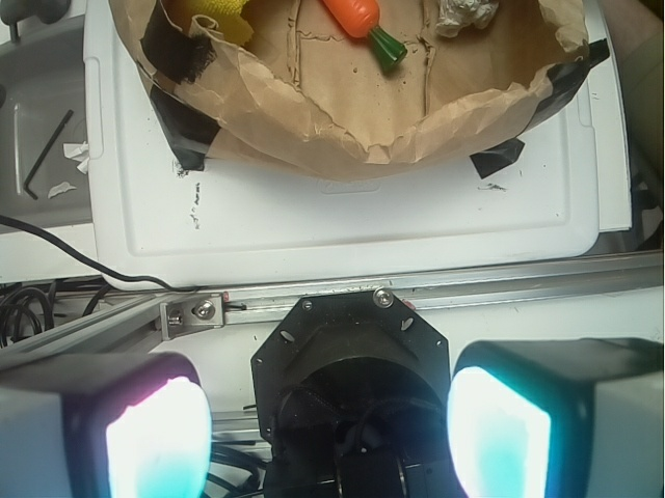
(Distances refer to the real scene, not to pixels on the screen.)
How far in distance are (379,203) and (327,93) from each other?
103mm

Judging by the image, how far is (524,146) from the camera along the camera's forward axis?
286 mm

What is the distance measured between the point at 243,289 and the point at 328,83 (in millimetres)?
188

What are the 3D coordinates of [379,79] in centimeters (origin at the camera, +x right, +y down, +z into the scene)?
(5.4, -14.9, 28.7)

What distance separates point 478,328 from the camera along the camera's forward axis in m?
0.283

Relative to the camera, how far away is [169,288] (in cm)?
27.9

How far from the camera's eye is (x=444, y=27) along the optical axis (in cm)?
27.3

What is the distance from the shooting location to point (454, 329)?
0.283 m

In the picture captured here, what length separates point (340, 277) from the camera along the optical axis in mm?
281

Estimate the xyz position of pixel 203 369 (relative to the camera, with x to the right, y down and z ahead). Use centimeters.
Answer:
(-9.4, 9.7, 28.3)

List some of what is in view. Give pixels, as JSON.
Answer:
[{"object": "metal rail", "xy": [499, 286]}]

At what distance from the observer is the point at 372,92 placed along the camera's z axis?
0.941ft

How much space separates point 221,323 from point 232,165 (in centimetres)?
13.0

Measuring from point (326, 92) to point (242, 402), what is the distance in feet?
0.883

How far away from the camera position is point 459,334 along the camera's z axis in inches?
11.12
